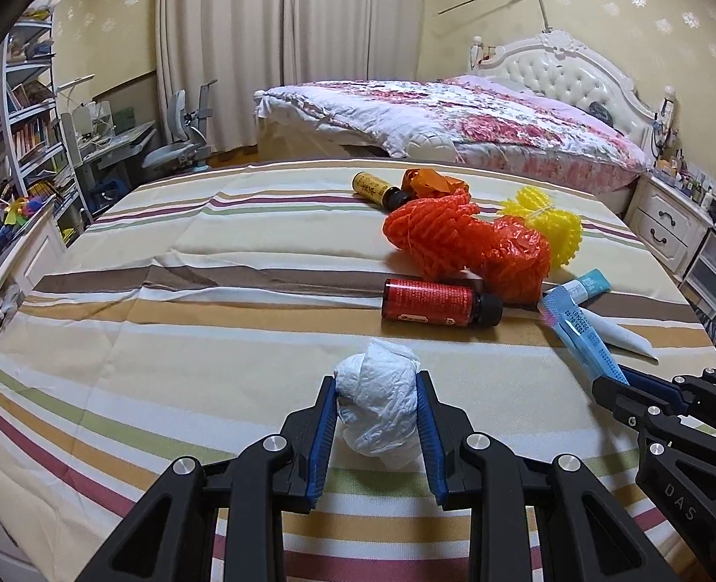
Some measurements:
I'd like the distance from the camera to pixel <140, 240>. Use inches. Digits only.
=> 10.4
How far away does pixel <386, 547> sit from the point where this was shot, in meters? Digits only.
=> 0.090
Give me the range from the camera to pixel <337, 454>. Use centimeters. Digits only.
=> 12.2
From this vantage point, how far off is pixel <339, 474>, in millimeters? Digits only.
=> 115
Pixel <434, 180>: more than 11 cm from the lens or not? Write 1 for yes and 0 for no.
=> 1
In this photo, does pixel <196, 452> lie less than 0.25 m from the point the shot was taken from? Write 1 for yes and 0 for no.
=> 1
